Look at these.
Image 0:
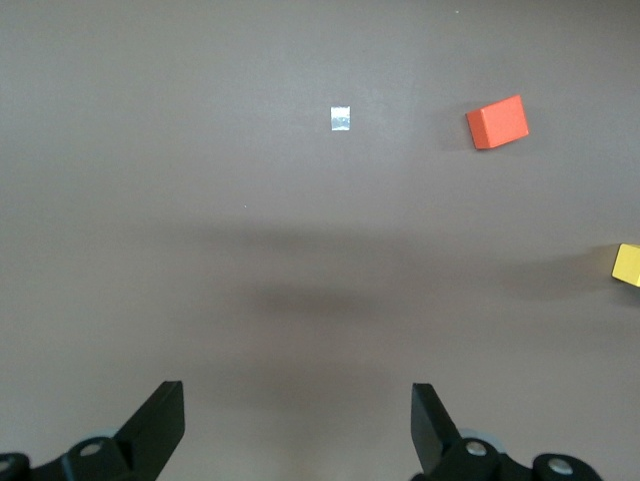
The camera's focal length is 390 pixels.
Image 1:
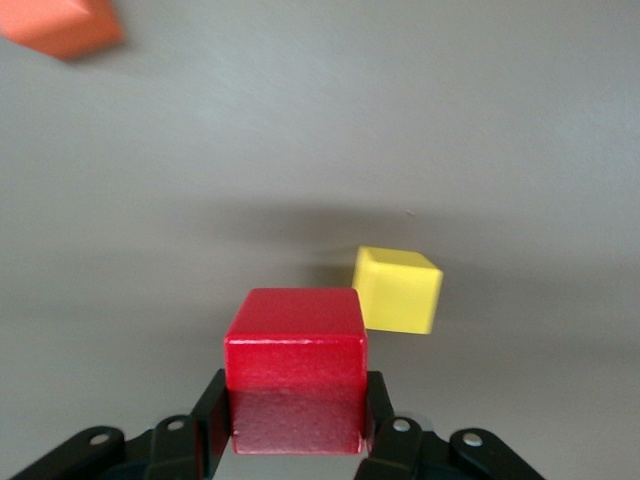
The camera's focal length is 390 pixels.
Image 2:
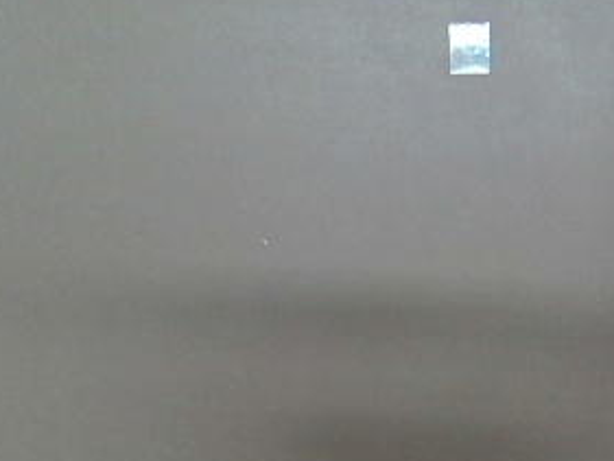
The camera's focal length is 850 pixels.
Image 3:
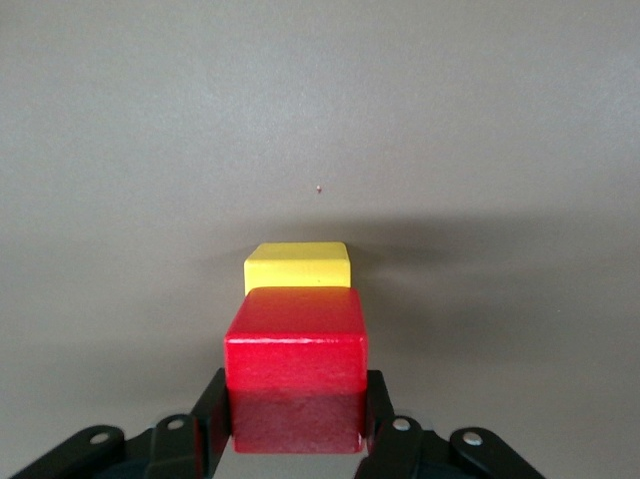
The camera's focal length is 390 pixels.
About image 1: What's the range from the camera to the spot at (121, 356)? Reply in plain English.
The depth is 32.0cm.
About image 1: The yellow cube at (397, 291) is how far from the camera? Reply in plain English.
Approximately 26.8cm.
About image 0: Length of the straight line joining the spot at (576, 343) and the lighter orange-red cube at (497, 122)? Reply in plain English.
Just about 35.9cm.
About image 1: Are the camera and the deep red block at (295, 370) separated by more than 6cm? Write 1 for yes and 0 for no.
1
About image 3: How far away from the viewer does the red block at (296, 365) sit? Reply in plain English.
13.4cm, roughly.
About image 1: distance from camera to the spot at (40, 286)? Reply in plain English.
Close to 30.1cm.
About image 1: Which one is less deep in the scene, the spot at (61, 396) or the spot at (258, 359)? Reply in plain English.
The spot at (258, 359), I think.
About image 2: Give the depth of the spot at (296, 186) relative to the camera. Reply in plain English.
Somewhere near 54.0cm.
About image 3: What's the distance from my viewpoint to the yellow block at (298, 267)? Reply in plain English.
Roughly 17.7cm from the viewpoint.
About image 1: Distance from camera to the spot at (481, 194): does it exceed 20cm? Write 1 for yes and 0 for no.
1
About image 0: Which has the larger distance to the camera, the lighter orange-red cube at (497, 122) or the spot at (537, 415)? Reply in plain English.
The spot at (537, 415) is further.
